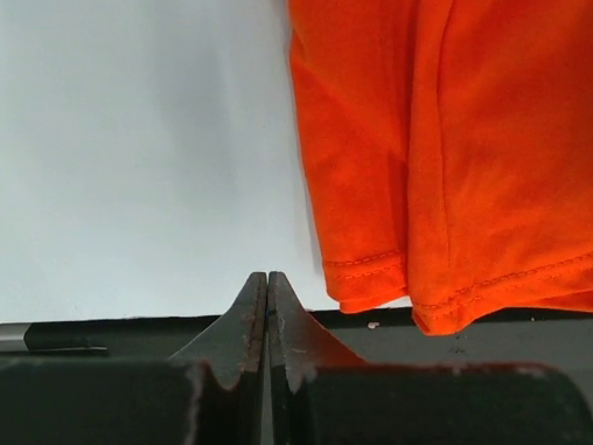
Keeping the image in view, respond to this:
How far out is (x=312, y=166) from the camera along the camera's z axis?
0.552 ft

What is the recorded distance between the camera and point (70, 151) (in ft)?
0.574

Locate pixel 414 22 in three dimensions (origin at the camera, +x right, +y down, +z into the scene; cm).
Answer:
(3.6, -6.2, 14.3)

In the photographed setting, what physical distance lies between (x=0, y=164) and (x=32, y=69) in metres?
0.044

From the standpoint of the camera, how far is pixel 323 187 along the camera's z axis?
170 millimetres

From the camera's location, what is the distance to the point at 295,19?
0.469 ft

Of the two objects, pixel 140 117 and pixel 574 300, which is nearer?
pixel 140 117

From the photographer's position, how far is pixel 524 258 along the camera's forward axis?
0.181 m

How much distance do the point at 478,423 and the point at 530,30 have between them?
142 mm

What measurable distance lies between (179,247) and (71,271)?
0.176 ft

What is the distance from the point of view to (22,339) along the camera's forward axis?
0.724ft

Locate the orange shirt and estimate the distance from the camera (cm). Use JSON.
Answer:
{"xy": [454, 119], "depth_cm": 15.0}

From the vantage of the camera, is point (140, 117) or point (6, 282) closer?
point (140, 117)

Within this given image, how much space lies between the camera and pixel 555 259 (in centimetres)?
18.0

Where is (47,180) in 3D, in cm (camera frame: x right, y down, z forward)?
(-10.3, -1.8, 18.1)

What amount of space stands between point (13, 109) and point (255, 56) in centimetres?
9.6

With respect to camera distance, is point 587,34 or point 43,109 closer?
point 587,34

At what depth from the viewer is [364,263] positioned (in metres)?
0.178
